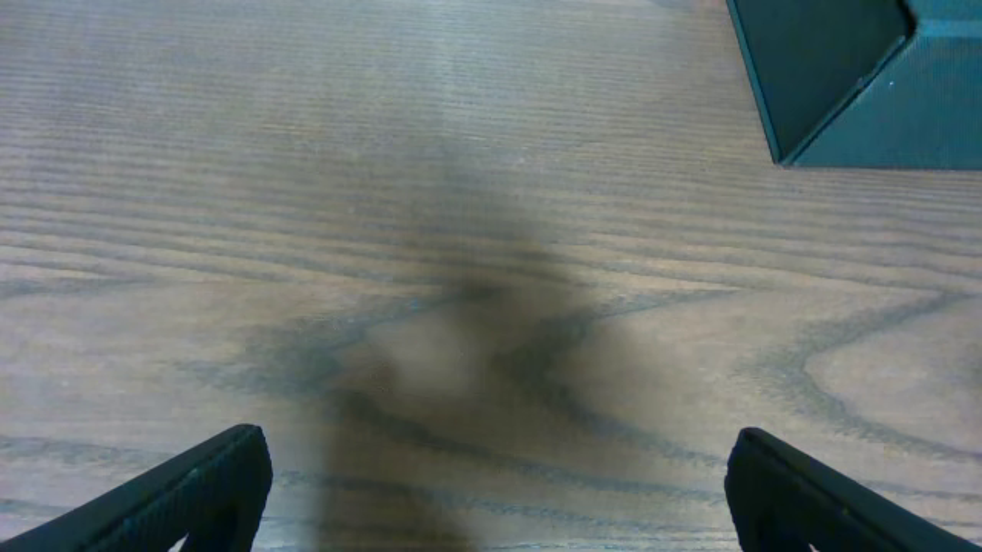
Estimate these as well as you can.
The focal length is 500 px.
What's the planar correction from the current tool axis to the box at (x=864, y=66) (m)?
Answer: 0.147 m right and 0.061 m up.
What forward advance puts the fingertips level with the box (m)?
Answer: Approximately 0.143 m.
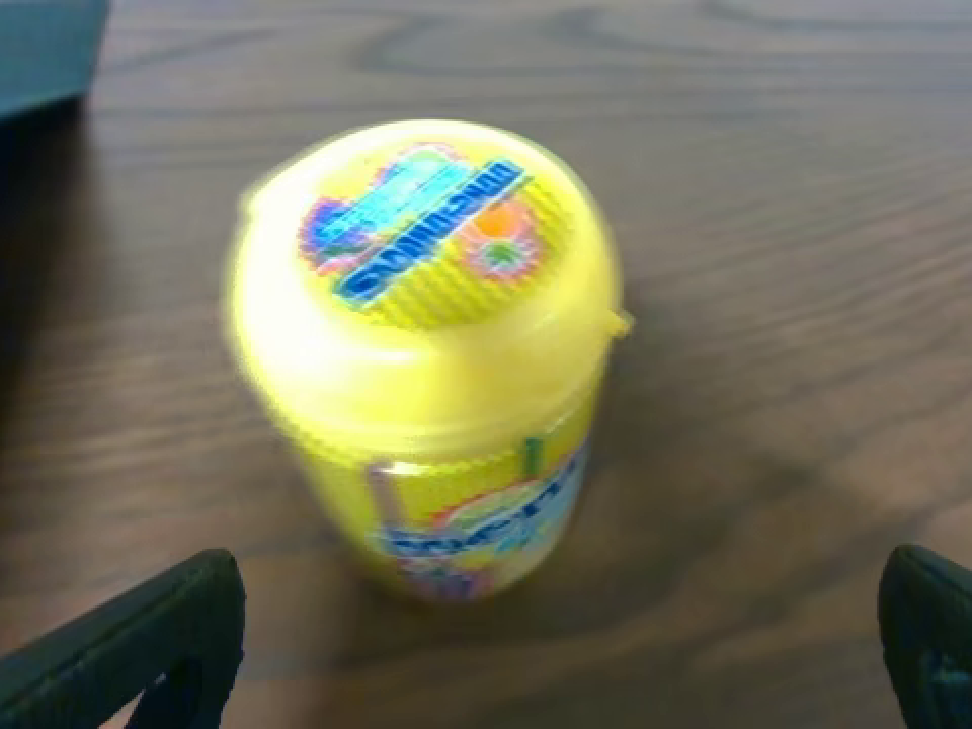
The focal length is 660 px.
What's the planar correction from the current tool axis to the lid (m)?
Answer: 0.016 m left and 0.044 m up.
What forward advance puts the fingertips level with the lid (m)?
Answer: Approximately 0.006 m.
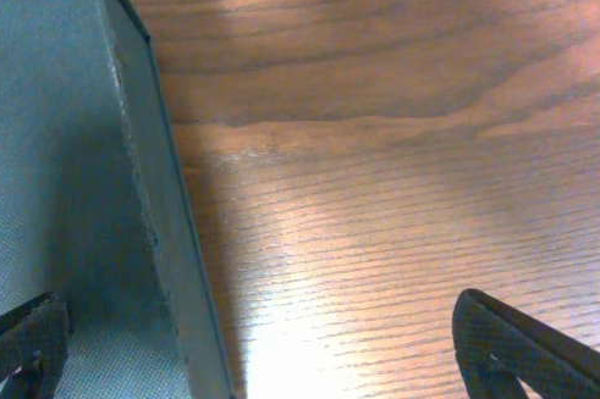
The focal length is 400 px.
What's the planar correction from the current tool axis to the box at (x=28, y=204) (m)?
Answer: 0.067 m left and 0.015 m up.
What forward advance puts the fingertips level with the box (m)?
Answer: Approximately 0.031 m.
